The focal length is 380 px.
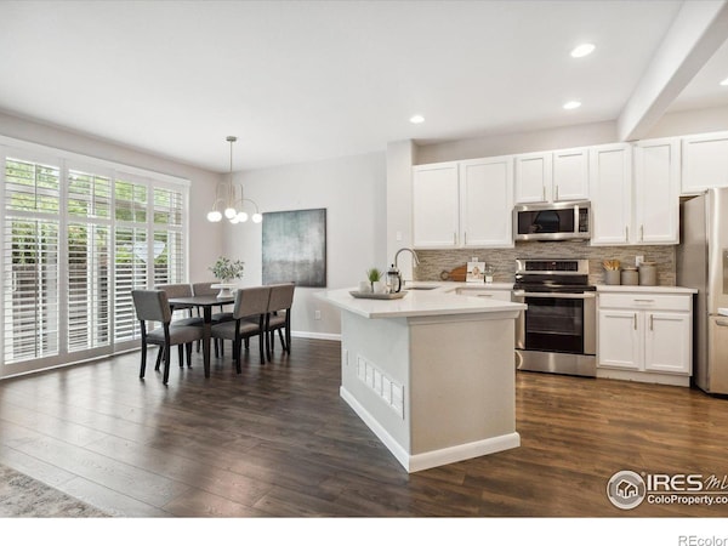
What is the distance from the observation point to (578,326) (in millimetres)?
3805

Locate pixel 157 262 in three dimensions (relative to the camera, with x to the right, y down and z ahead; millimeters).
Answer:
(-3005, -149, 5502)

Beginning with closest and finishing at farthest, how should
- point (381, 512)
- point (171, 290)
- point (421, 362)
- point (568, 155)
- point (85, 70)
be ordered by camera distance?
point (381, 512) < point (421, 362) < point (85, 70) < point (568, 155) < point (171, 290)

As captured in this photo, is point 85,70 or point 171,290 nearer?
point 85,70

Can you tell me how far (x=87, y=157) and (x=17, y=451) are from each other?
3.61m

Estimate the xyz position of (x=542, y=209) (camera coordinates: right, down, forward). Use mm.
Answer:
(1997, -710, 4184)

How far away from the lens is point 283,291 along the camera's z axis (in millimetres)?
4772

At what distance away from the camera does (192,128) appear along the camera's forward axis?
4422mm

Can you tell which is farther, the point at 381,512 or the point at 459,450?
the point at 459,450

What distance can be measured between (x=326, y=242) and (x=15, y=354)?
3.84 m

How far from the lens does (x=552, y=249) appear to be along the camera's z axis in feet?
14.6

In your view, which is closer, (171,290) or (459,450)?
(459,450)

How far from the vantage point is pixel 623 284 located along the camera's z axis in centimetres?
406

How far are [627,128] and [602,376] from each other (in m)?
2.48

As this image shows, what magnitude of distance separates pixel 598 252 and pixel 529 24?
276 centimetres

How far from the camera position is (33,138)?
4161mm

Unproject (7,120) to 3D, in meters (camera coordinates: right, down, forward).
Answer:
(-3.73, -1.59, 3.98)

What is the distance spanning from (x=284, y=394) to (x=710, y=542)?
2.79 metres

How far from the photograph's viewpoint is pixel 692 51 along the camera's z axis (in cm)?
222

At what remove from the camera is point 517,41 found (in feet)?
8.83

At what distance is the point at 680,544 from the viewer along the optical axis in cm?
145

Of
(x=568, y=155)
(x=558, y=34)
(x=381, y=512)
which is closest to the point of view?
(x=381, y=512)

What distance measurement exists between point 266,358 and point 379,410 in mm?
2470
